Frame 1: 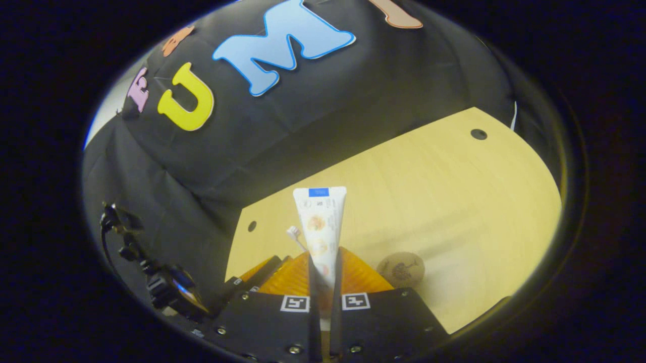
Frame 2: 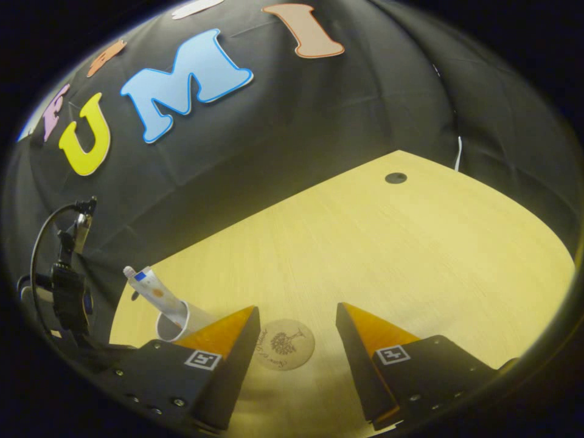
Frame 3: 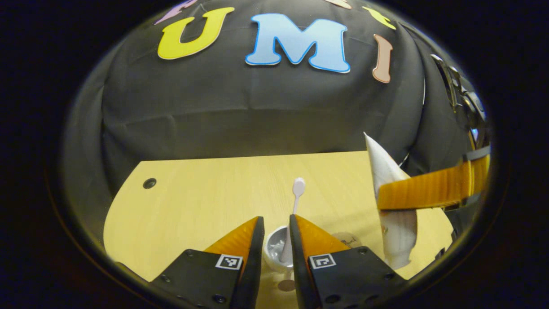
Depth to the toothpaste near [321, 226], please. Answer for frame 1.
roughly 119 mm

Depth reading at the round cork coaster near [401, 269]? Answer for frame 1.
roughly 238 mm

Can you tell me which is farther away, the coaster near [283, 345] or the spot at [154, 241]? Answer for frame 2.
the spot at [154, 241]

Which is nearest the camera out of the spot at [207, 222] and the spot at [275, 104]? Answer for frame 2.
the spot at [275, 104]

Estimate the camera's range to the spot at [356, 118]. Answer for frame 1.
roughly 428 mm

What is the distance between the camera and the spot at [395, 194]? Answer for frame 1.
roughly 349 mm

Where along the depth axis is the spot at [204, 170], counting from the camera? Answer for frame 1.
roughly 633 mm

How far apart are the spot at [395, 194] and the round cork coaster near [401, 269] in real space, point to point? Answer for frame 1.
roughly 190 mm

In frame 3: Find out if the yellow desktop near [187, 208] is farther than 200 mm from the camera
yes

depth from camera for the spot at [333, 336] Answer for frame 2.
roughly 191 mm

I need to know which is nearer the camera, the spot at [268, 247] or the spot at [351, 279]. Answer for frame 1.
the spot at [351, 279]

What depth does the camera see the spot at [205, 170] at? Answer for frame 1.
roughly 635 mm

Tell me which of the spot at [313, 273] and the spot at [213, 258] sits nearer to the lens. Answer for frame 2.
the spot at [313, 273]

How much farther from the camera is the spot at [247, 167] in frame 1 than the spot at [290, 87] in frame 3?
217 mm

